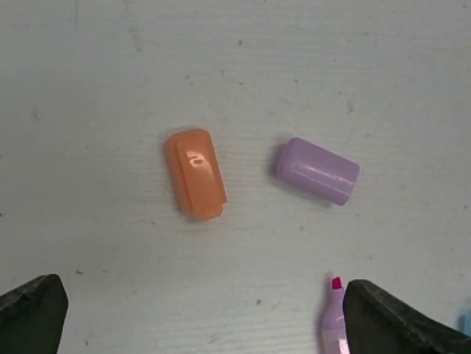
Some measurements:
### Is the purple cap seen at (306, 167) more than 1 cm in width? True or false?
true

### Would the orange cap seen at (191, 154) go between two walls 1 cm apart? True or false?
false

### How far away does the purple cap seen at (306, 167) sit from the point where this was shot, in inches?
10.3 in.

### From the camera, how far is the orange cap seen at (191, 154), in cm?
25.4 cm from the camera.

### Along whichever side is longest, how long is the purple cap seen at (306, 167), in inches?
About 1.7 in, I think.

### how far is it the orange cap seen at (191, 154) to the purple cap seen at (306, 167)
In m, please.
Looks like 0.059 m.

